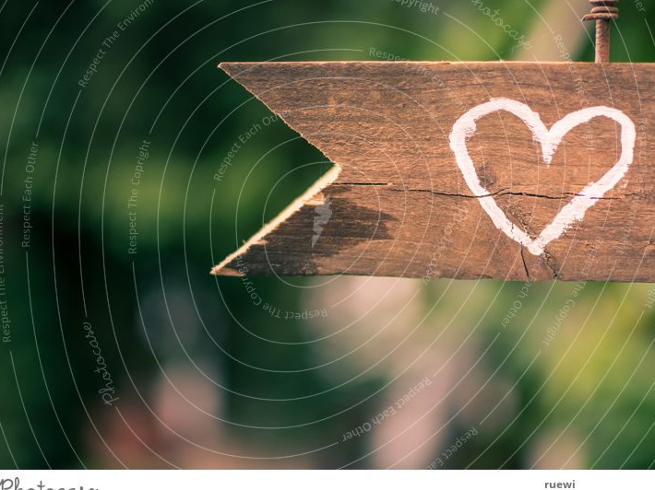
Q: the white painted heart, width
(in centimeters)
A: 7.8
